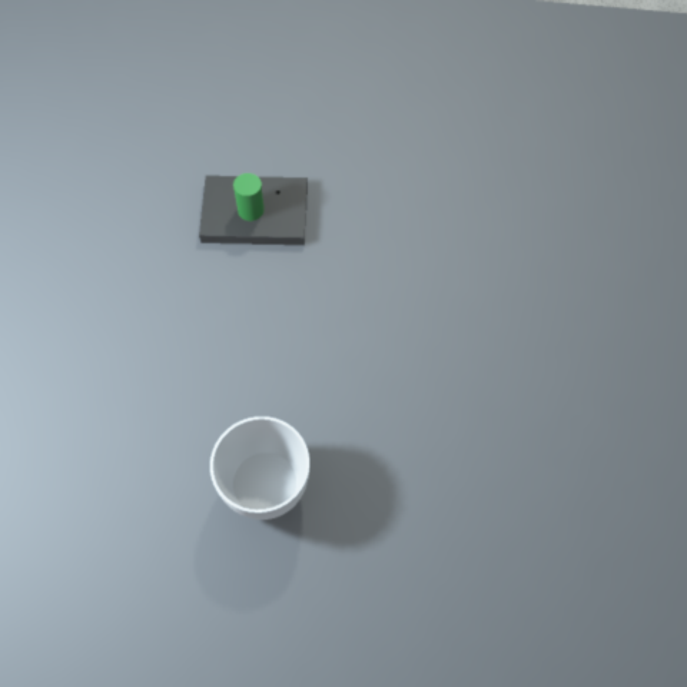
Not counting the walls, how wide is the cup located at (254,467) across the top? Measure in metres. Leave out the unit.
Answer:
0.07
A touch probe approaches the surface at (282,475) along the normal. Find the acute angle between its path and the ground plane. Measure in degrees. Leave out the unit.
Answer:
90
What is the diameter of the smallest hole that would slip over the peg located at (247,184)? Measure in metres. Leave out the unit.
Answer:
0.02
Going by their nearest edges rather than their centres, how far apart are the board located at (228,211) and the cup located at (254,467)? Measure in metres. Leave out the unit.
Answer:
0.18
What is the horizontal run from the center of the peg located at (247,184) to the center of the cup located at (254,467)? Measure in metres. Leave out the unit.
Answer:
0.25
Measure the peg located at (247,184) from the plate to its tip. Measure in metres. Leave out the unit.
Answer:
0.04
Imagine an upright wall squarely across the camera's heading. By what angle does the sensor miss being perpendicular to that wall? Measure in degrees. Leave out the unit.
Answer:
25
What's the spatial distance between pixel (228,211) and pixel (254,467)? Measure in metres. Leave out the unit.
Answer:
0.23
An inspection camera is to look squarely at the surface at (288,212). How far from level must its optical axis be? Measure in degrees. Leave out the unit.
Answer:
90
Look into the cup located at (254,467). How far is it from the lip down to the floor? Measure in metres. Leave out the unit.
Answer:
0.05
